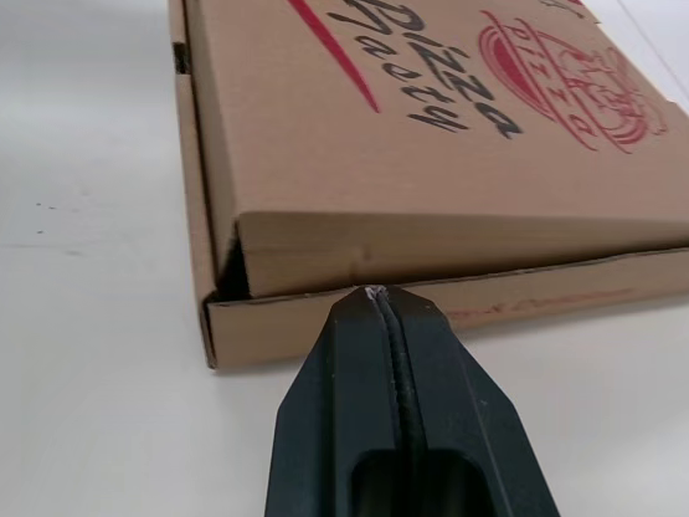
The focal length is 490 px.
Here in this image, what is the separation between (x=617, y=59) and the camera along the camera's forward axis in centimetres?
20.7

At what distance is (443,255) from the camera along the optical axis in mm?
122

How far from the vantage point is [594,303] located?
0.174 metres

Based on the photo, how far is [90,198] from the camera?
0.175 metres

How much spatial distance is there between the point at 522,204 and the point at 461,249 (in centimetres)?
2.0

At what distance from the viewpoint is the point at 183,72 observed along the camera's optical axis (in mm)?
156

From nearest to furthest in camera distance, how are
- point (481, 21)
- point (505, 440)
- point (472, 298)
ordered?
point (505, 440), point (472, 298), point (481, 21)

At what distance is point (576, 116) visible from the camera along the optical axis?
16.6 centimetres

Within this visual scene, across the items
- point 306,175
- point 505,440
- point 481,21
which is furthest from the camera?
point 481,21

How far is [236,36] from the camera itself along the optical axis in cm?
12.6

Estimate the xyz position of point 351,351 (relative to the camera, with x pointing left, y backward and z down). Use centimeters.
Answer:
(-0.1, -7.0, 1.3)

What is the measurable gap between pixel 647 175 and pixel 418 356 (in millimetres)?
131

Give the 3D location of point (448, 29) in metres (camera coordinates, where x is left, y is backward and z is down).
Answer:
(-0.037, -0.173, -0.081)

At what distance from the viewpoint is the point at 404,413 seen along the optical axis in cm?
6.3

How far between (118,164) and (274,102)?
10.1 cm

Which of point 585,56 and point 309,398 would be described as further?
point 585,56

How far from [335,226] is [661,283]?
0.448 ft

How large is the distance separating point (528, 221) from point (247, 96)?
0.244 feet

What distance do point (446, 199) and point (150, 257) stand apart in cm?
10.4

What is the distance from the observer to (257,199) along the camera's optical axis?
0.093 m

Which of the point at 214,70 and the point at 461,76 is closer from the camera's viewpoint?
the point at 214,70

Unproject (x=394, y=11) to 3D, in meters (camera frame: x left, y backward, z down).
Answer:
(-0.017, -0.167, -0.084)

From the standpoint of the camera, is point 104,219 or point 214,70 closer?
point 214,70
